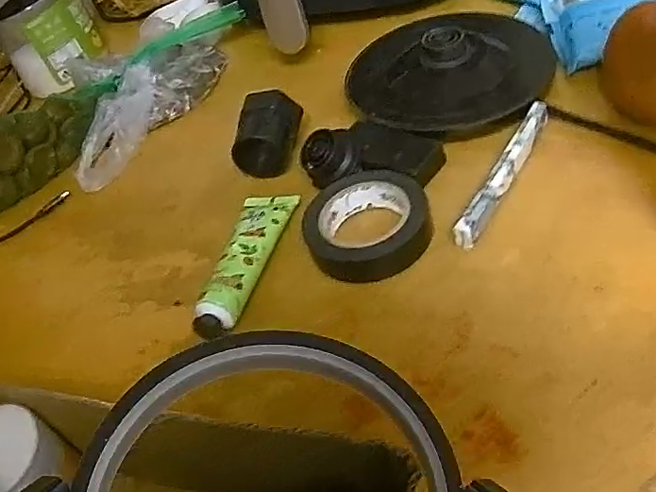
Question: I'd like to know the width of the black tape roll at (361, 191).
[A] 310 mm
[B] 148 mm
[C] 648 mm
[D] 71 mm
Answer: D

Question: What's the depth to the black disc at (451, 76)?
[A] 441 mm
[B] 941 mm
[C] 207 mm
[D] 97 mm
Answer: A

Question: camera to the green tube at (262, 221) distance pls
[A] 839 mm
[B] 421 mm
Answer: B

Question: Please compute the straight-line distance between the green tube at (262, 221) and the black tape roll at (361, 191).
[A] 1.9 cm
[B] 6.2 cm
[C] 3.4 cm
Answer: B

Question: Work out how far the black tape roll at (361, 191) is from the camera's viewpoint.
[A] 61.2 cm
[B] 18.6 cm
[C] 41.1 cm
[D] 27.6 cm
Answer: C

